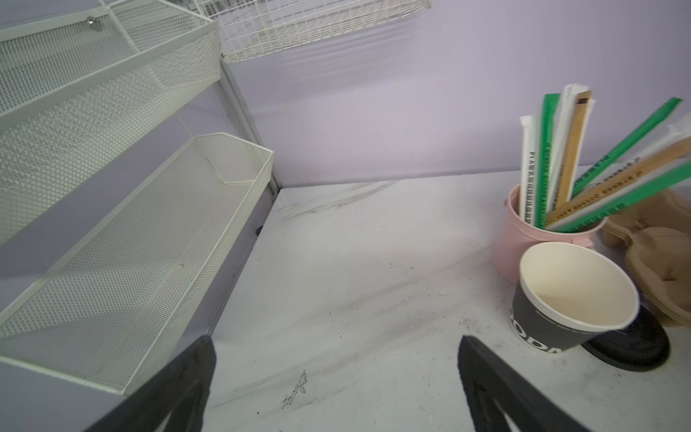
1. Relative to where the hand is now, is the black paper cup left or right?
right
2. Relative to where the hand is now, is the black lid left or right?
right
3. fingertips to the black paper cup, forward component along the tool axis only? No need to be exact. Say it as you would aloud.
fourteen centimetres
